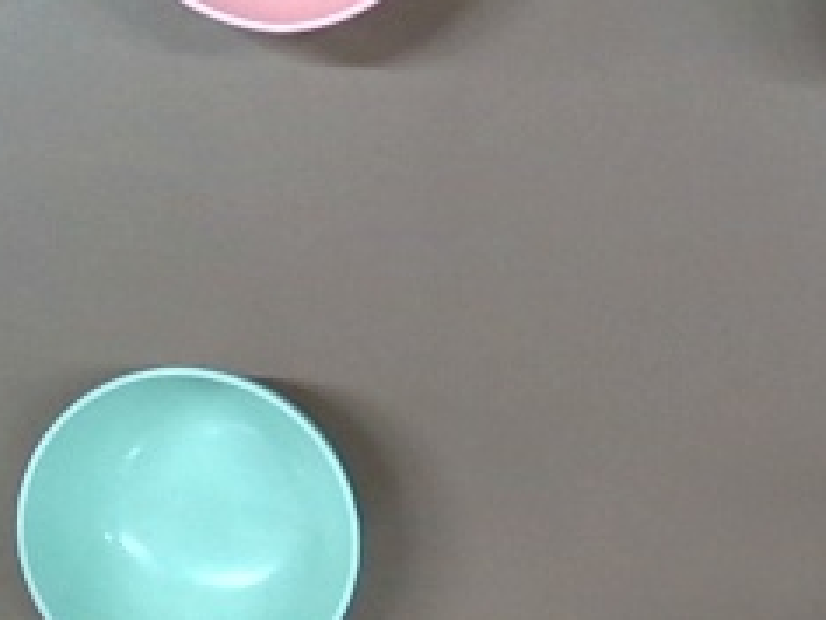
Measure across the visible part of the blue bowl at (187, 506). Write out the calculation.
Actual size ~ 13.6 cm
Edge pixels: (19, 535), (358, 535)
Apparent size = 358 - 19 = 339 px
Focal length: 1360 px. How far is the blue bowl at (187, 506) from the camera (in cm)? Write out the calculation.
Distance = focal length * actual size / apparent size = 1360 * 13.6 / 339 = 54.6 cm
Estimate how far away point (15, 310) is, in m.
0.575
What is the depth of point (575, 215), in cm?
55.6
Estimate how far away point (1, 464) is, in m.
0.586
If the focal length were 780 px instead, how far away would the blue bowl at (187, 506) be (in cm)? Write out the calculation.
Distance = focal length * actual size / apparent size = 780 * 13.6 / 339 = 31.3 cm
